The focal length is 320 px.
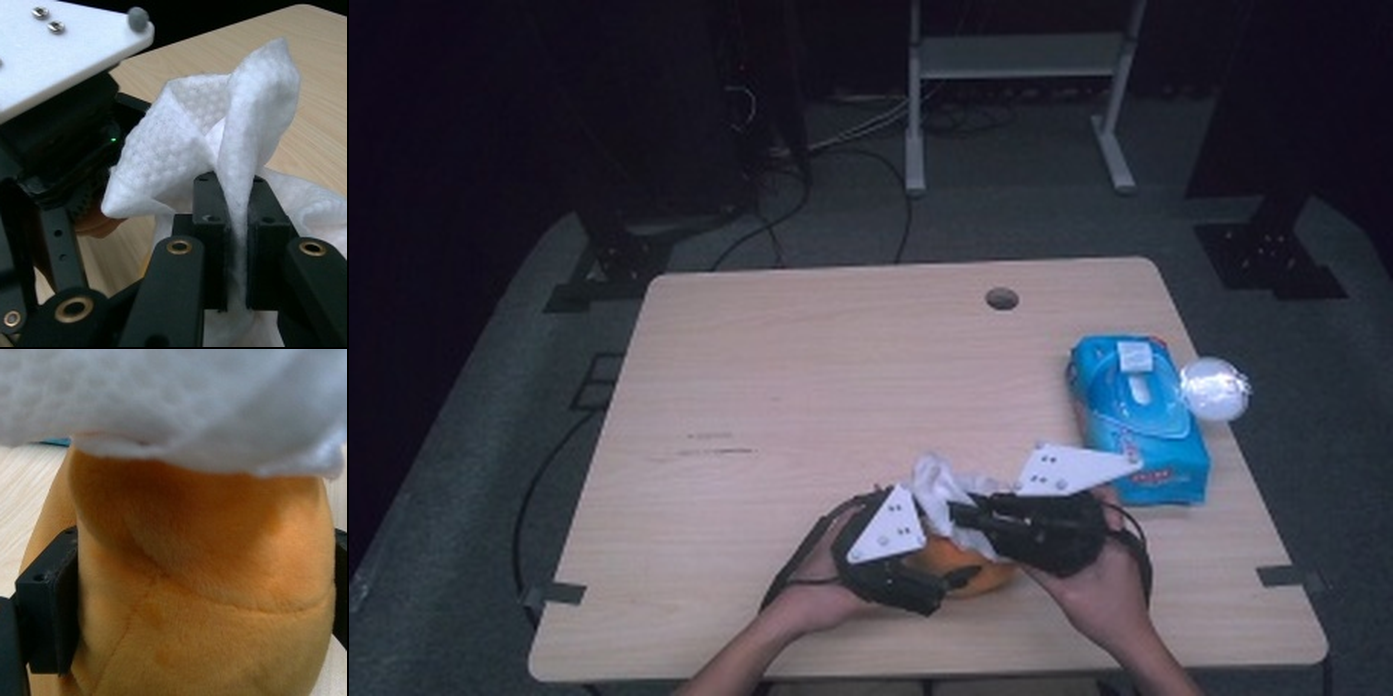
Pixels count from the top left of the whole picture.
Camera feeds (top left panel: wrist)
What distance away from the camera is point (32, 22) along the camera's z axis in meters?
0.089

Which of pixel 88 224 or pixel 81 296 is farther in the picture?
pixel 88 224

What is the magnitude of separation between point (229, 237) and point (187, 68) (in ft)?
1.378

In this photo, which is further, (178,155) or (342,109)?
(342,109)

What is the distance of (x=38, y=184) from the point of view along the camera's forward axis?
0.404 ft

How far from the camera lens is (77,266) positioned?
0.403ft

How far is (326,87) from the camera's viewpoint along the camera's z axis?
0.387m

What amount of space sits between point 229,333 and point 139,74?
431 millimetres

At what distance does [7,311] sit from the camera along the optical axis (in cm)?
11.4

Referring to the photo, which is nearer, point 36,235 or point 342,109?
point 36,235

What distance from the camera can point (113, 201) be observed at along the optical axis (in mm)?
101

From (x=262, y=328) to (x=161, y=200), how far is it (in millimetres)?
48

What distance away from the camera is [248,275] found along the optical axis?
80 mm

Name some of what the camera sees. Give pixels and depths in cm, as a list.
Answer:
- white wet wipe (230, 136): 8.9 cm

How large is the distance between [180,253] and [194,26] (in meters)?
0.626

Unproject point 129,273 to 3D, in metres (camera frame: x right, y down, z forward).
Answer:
(-0.033, 0.076, 0.241)

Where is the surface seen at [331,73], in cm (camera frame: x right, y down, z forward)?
(21.5, -13.6, 40.9)

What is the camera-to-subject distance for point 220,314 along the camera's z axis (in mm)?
82
